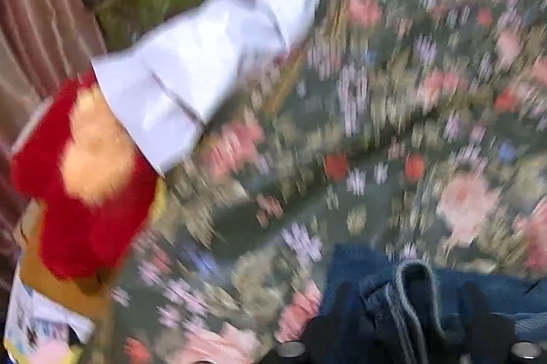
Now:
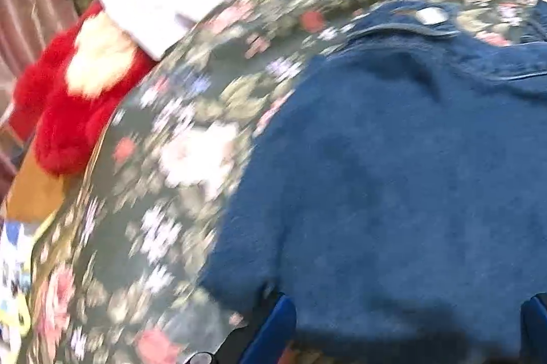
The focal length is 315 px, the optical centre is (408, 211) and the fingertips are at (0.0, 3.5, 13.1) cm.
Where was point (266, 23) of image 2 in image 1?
[277, 176]
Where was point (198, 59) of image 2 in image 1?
[198, 226]
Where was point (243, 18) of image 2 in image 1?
[251, 156]
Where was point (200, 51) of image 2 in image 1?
[199, 213]
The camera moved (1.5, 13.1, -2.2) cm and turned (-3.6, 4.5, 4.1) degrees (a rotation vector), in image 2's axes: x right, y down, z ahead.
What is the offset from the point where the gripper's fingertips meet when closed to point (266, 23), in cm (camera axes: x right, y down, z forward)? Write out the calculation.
Same point in image 1: (277, 176)
Lens distortion: too large to triangulate
Depth by eye ≈ 21.1 cm
Right of the camera ≈ -12.0 cm
Down from the camera ≈ -15.9 cm
Offset = (right, down, depth) − fingertips = (-12.0, -15.9, 21.1) − (0.0, 3.5, 13.1) = (-12.0, -19.4, 8.0) cm
Between the fingers? no
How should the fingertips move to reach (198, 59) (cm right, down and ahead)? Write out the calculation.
Same point in image 1: (198, 226)
Lens distortion: too large to triangulate
Depth by eye ≈ 18.5 cm
Right of the camera ≈ -16.5 cm
Down from the camera ≈ -12.0 cm
Offset = (right, down, depth) − fingertips = (-16.5, -12.0, 18.5) − (0.0, 3.5, 13.1) = (-16.5, -15.5, 5.4) cm
Between the fingers? no
